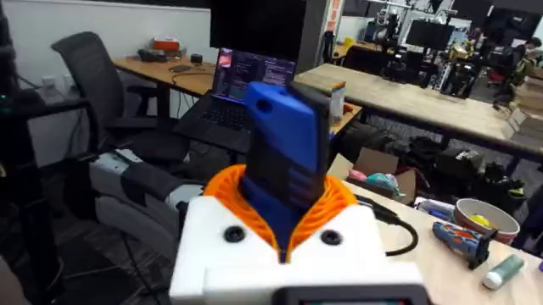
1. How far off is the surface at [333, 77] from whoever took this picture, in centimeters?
about 242.9 centimeters
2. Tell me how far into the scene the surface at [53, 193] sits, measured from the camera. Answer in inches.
about 72.0 inches
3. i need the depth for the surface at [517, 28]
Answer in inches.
about 190.7 inches
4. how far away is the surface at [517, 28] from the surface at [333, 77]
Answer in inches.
about 170.0 inches
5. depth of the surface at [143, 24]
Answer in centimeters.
about 211.9 centimeters
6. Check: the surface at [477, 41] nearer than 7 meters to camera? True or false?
true
